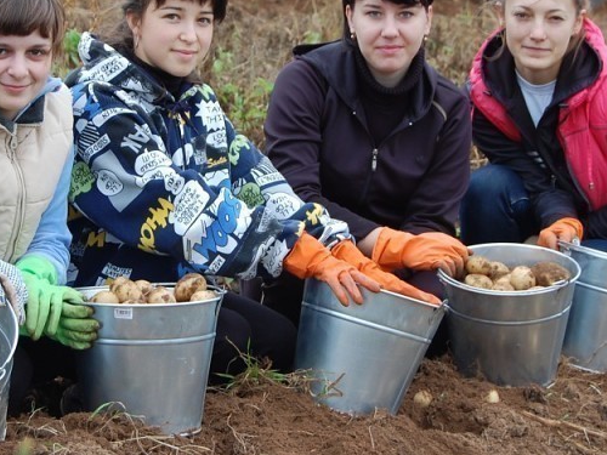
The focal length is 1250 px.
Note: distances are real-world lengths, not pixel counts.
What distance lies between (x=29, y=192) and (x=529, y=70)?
1753 millimetres

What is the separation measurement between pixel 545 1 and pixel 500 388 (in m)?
1.20

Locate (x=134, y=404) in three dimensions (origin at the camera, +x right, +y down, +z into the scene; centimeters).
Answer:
(-40, 41, 292)

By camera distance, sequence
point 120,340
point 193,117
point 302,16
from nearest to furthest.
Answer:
point 120,340 < point 193,117 < point 302,16

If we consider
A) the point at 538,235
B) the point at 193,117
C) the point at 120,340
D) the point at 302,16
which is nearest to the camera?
the point at 120,340

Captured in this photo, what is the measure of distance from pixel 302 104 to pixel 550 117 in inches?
33.5

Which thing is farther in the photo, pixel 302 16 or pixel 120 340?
pixel 302 16

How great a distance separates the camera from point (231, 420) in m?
3.15

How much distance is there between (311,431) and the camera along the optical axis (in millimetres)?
3111

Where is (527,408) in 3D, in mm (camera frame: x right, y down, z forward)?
(610, 493, 3484)

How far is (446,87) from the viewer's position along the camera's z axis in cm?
381

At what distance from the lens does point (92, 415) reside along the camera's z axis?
287 cm

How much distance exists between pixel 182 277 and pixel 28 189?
44cm

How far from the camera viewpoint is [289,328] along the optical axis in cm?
350

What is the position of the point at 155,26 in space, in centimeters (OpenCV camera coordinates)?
(-38, -52, 318)

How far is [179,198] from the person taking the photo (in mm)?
3118

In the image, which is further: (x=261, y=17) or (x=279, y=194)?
(x=261, y=17)

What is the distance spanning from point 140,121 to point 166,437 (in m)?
0.81

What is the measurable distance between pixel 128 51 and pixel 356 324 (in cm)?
94

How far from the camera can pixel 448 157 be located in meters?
3.80

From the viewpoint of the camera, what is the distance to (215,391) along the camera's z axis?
3.37 metres

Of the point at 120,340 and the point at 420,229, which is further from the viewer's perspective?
the point at 420,229

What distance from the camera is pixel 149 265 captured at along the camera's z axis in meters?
3.32
